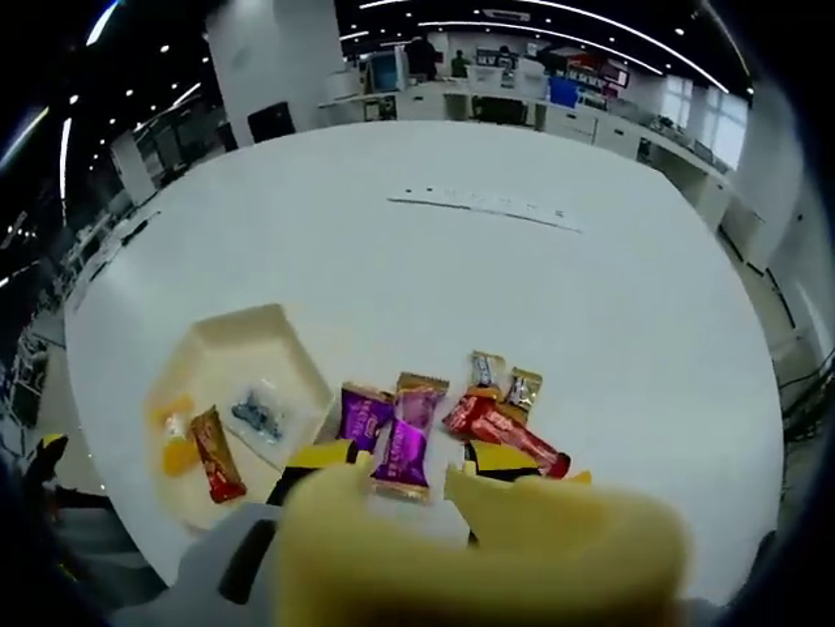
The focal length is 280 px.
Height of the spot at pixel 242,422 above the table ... 0.6 inches
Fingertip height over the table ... 2.3 inches
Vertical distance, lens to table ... 7.7 inches
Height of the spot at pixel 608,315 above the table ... 0.0 inches
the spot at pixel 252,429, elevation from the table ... 0.7 inches
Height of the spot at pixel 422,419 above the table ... 0.7 inches
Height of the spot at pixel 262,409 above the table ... 0.8 inches
